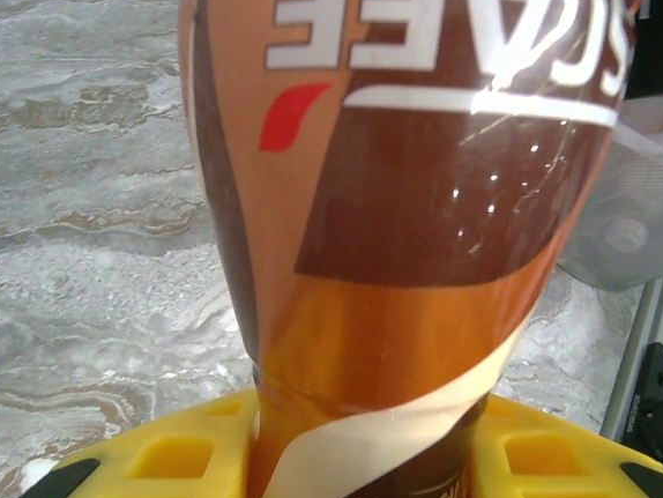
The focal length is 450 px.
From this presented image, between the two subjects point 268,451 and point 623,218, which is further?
point 623,218

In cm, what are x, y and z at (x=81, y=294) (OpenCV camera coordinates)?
(-15.5, 2.8, 28.6)

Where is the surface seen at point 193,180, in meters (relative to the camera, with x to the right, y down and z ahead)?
(-0.106, -0.053, 0.354)

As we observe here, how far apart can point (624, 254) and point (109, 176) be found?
45.5cm

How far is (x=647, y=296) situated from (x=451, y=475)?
558mm

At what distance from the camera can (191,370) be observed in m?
0.288

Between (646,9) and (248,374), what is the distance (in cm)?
27.4

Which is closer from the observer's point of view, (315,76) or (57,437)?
(315,76)

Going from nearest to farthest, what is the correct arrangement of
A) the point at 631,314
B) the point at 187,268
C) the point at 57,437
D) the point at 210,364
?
1. the point at 57,437
2. the point at 210,364
3. the point at 187,268
4. the point at 631,314

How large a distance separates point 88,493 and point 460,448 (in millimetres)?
48

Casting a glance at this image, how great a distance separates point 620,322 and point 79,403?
48.9cm

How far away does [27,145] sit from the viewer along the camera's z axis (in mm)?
319

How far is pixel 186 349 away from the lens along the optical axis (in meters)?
0.294

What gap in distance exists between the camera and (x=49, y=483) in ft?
0.197

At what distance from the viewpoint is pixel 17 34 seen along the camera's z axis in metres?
0.358

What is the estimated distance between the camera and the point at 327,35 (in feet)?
0.144

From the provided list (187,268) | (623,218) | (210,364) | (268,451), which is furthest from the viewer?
(623,218)

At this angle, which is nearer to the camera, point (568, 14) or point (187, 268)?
point (568, 14)

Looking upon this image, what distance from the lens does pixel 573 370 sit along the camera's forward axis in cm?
40.5

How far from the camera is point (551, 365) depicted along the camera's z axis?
0.397 m

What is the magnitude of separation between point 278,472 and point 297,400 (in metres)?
0.013

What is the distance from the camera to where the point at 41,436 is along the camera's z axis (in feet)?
0.806

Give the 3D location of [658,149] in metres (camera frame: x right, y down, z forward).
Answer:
(0.254, -0.077, 0.337)
